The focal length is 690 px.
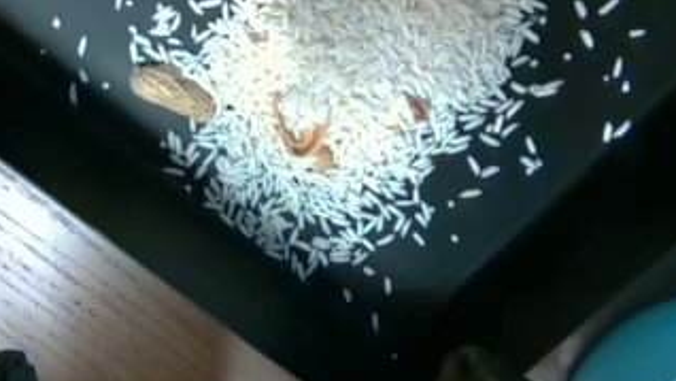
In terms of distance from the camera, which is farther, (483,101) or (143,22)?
(483,101)

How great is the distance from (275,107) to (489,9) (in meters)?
0.07

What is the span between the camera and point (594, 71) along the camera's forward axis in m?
0.22

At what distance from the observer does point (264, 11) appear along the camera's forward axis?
0.660ft

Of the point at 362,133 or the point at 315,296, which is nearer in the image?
the point at 362,133

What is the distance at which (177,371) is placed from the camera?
0.25m

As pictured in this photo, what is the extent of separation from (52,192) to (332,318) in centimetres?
10.8

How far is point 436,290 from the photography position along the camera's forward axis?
0.25 metres

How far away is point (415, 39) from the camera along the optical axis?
8.14 inches

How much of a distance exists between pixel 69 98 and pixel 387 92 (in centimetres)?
9.9

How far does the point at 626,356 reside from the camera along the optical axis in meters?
0.24

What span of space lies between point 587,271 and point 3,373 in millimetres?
179

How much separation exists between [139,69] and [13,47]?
4.0 centimetres

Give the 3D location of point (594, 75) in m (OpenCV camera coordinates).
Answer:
(0.077, -0.036, 0.223)

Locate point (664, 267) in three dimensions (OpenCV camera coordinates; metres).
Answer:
(0.107, 0.025, 0.252)

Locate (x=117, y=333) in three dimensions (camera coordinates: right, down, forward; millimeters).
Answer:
(-80, 52, 245)

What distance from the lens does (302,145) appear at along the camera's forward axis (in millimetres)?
219

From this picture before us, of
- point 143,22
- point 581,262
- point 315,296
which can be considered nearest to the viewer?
point 143,22

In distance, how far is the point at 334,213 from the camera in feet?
0.76

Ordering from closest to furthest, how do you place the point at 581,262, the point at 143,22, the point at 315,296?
the point at 143,22 < the point at 581,262 < the point at 315,296

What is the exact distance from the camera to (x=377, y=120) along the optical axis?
21.7cm

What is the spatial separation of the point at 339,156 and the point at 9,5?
11.2cm

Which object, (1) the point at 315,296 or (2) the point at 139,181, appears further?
(1) the point at 315,296
